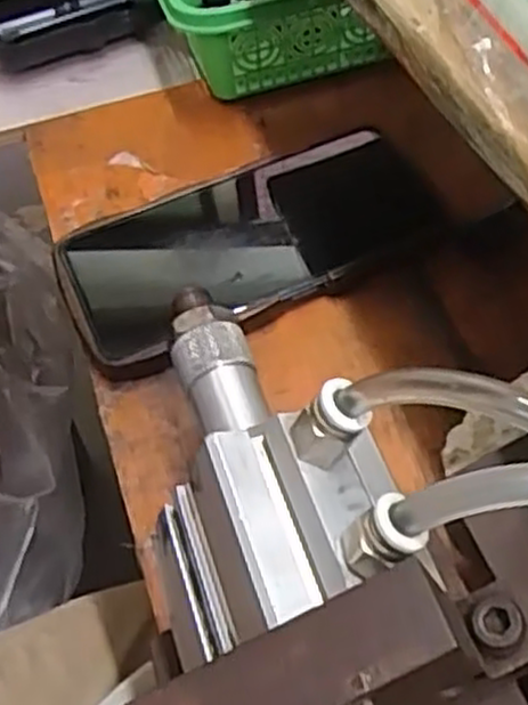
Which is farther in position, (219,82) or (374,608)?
(219,82)

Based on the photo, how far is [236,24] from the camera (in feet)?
1.258

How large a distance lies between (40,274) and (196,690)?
581 millimetres

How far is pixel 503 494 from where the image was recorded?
0.184 m

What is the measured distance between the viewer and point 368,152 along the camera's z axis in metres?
0.536

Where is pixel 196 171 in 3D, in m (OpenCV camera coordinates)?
(-0.033, -0.088, 0.400)

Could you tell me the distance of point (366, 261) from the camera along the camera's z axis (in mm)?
353

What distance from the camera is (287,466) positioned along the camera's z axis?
0.217 meters

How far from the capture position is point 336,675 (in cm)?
17.7

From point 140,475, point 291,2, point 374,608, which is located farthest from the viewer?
point 291,2

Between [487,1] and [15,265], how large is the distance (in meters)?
0.559

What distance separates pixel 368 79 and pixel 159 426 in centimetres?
22.3

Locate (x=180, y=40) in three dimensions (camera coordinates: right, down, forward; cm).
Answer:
(-4.9, -18.1, 47.3)

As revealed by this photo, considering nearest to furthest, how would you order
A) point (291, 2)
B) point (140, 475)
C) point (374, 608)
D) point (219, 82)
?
point (374, 608) < point (140, 475) < point (291, 2) < point (219, 82)

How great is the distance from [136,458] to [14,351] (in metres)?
0.387

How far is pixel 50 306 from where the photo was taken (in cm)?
72.7

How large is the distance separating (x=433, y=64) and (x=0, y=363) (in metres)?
0.513

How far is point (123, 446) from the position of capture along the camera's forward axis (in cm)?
32.9

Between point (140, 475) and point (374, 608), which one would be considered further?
point (140, 475)

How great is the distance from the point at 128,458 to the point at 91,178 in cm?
15.2

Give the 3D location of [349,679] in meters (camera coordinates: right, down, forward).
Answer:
(0.017, 0.064, 0.176)

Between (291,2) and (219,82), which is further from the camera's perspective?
(219,82)

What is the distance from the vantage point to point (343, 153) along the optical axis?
53.3cm
